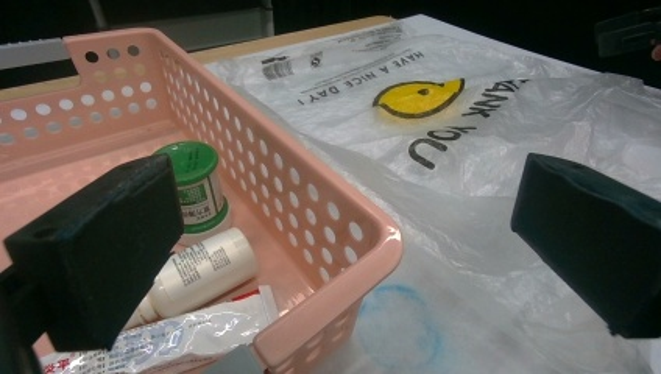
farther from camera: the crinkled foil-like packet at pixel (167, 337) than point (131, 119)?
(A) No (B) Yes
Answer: A
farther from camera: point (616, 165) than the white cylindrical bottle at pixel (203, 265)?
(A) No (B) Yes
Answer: B
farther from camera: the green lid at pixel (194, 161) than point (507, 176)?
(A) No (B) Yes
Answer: A
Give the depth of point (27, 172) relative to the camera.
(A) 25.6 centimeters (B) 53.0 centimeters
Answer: A
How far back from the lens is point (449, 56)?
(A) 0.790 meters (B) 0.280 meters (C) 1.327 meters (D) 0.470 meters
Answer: D
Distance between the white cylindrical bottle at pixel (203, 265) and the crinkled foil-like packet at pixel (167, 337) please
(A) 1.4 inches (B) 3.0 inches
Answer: A
